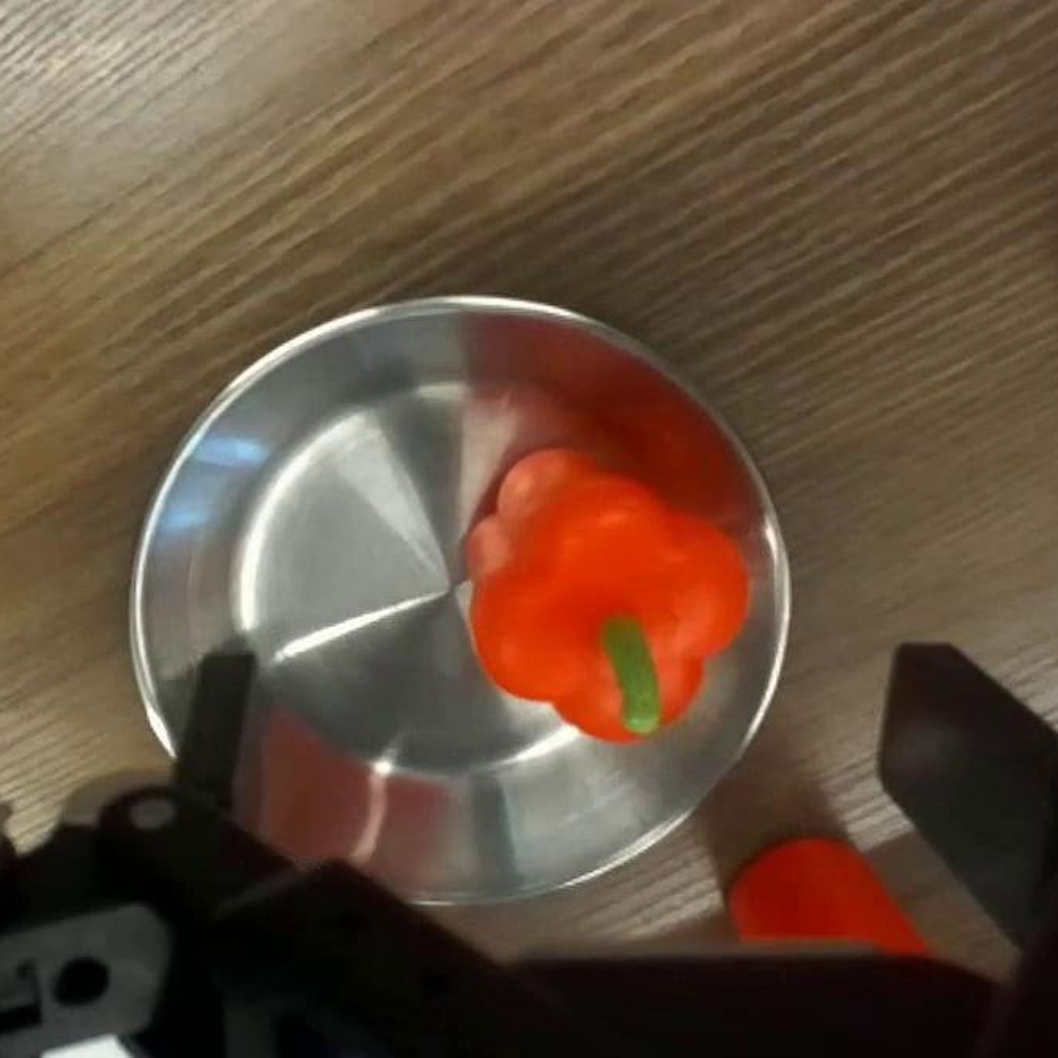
Operator: Right or left: which direction should I push the frying pan seen at (345,591) to widen its gap from the photo's centre line?
Robot: left
Operator: Suppose the frying pan seen at (345,591) gets bumped rightward in the photo. Does that move it toward the centre?
Robot: yes
